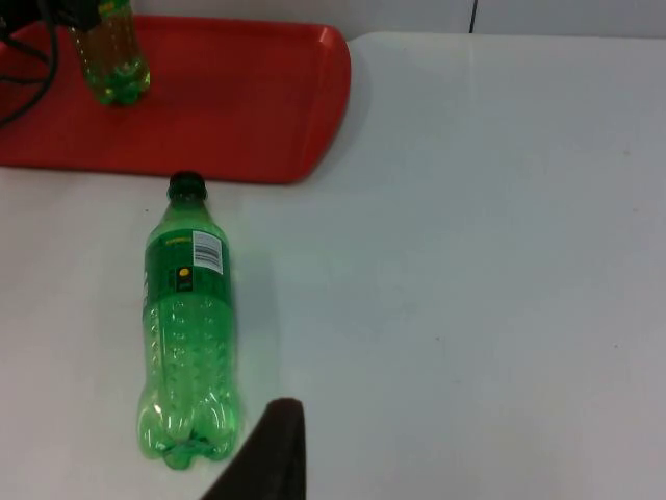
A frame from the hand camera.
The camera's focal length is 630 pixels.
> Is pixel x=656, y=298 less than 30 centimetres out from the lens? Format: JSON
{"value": false}
